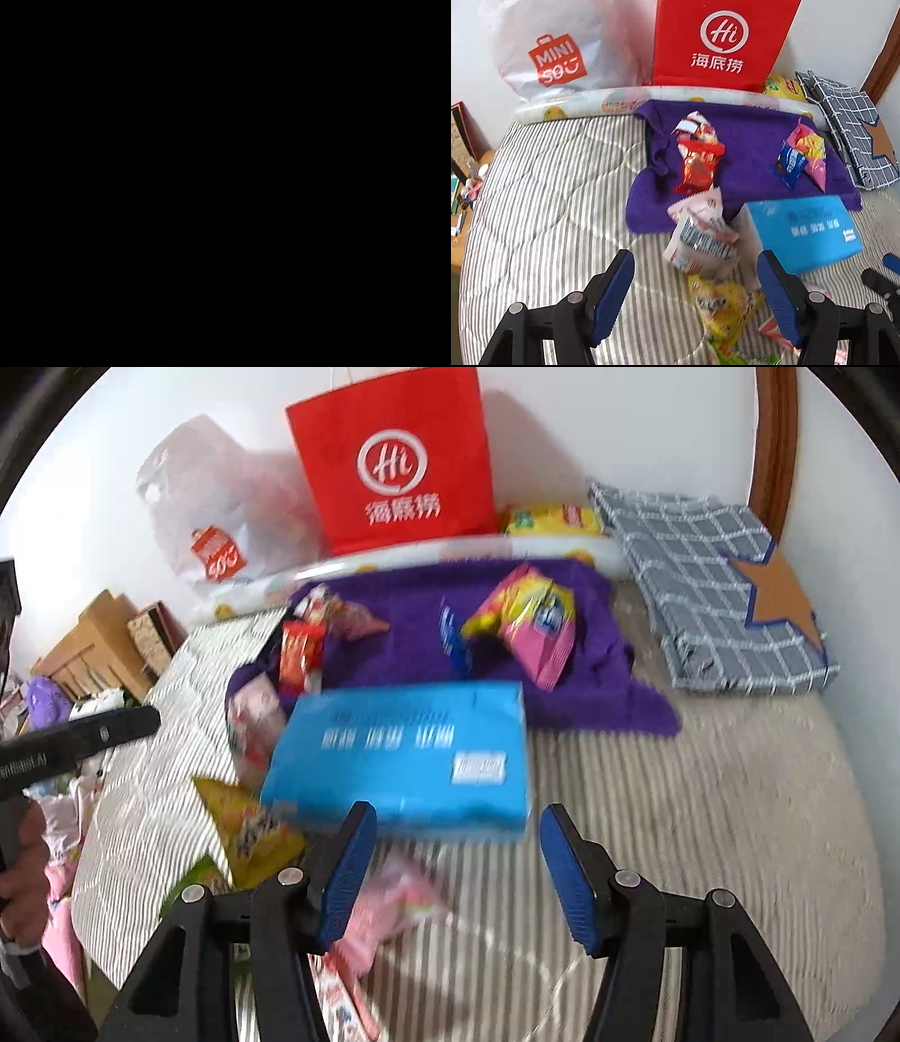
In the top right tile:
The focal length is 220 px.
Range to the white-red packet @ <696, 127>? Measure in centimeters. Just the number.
27.1
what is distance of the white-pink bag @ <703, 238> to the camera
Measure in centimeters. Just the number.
19.4
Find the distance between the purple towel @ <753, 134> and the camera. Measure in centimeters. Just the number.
37.2
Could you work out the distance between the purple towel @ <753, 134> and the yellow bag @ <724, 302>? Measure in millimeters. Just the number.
302
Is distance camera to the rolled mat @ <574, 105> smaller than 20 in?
Yes
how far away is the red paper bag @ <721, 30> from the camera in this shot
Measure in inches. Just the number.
12.1
